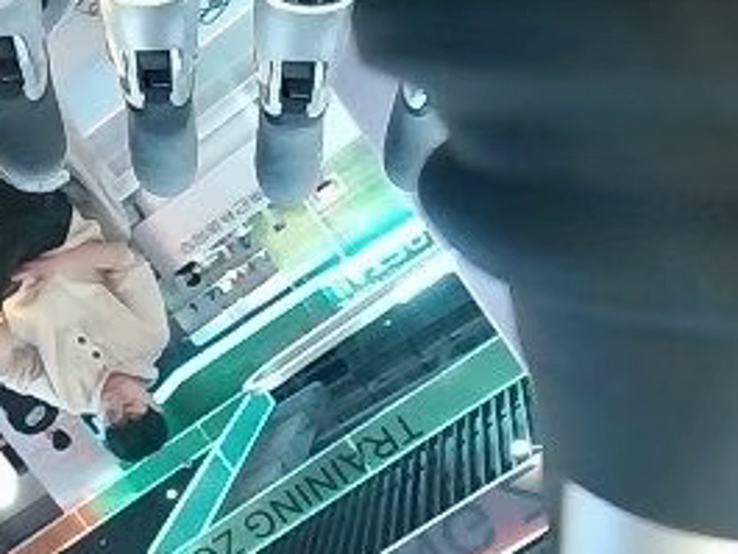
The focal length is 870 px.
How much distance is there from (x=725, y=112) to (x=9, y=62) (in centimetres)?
11.7

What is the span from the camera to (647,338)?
7.2 cm

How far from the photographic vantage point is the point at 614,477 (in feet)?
0.268

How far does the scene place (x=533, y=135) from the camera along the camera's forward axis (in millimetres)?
68

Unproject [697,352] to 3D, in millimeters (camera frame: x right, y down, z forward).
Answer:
(24, 6, 71)

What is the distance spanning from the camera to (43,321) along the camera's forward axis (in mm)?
1888

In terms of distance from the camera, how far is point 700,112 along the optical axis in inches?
2.42

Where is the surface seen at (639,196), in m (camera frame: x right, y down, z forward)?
(0.018, -0.005, 0.067)

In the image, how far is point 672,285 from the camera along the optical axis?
0.067 meters

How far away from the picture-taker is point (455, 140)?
0.247ft

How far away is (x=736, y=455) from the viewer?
0.075m

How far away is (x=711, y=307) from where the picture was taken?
0.067 m

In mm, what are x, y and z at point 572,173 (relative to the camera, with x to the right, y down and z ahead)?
(14, -7, 68)
